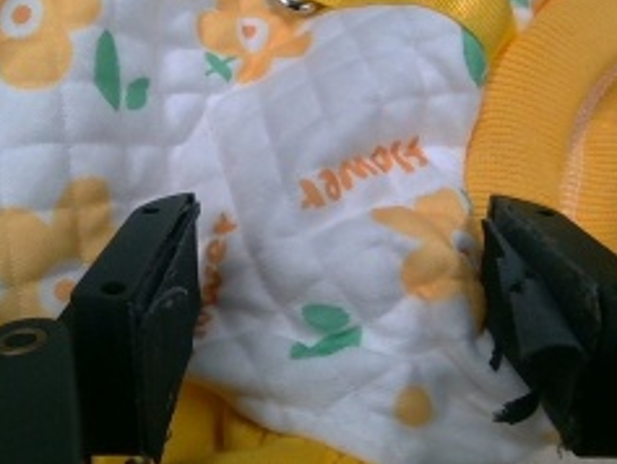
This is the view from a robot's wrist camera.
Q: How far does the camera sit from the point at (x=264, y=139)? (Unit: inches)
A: 3.9 inches
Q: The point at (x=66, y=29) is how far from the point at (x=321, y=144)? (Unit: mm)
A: 46 millimeters
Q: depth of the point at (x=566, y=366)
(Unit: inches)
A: 2.8 inches
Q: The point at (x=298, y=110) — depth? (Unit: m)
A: 0.098 meters
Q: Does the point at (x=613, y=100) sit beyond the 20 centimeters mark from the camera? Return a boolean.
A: false
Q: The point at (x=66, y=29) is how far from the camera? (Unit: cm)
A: 9.0 centimeters
